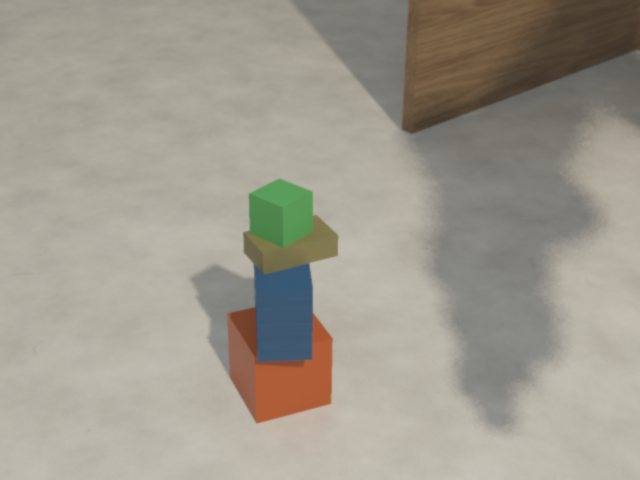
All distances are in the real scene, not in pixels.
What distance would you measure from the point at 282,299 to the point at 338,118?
0.488m

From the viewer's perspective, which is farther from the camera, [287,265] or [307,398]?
[307,398]

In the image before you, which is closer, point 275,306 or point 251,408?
point 275,306

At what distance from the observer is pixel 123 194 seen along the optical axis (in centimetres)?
87.5

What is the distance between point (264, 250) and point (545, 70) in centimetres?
62.4

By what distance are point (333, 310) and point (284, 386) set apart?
12.3cm

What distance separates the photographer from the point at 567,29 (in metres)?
1.098

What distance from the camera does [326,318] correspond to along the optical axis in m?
0.713

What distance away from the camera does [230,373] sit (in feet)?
2.129

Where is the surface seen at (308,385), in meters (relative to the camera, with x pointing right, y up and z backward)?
(-0.007, -0.088, -0.616)

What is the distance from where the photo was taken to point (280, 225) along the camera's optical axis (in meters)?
0.567

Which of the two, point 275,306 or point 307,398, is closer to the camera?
point 275,306

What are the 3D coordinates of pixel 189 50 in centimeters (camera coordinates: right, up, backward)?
(-15.4, 22.3, -120.1)

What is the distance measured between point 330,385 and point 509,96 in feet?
1.786

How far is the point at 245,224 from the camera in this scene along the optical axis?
831 millimetres

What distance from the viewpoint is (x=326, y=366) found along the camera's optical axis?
2.017 feet

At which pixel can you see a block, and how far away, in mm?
(294,251), 578 mm

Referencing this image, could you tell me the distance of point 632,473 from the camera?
57.9 centimetres
